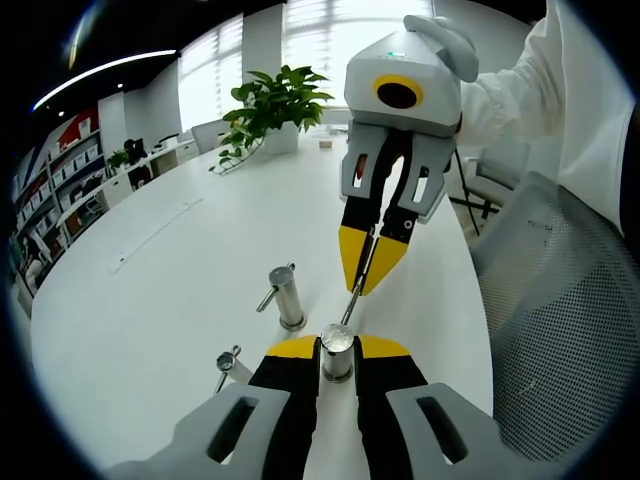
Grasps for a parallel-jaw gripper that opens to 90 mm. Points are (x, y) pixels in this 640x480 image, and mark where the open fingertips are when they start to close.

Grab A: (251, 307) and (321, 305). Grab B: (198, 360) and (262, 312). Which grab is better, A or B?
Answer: A

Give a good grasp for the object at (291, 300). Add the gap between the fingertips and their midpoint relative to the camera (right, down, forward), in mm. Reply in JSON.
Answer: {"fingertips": [[265, 281], [312, 323]], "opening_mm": 65, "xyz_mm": [-41, 48, 174]}

